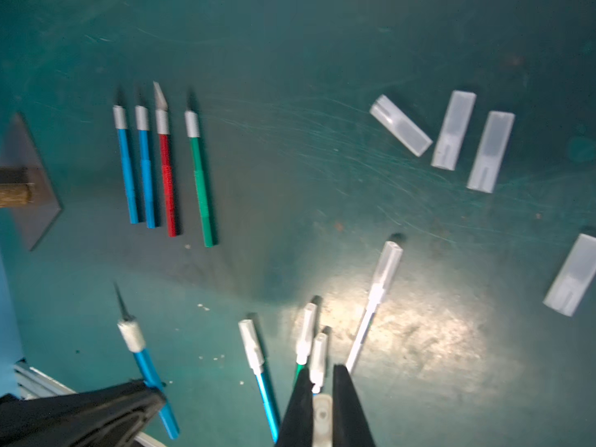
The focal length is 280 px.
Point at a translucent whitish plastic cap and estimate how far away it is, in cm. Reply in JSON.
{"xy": [309, 312], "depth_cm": 22.1}
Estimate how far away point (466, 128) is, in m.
0.159
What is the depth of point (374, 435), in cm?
22.1
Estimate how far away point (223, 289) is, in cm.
26.6
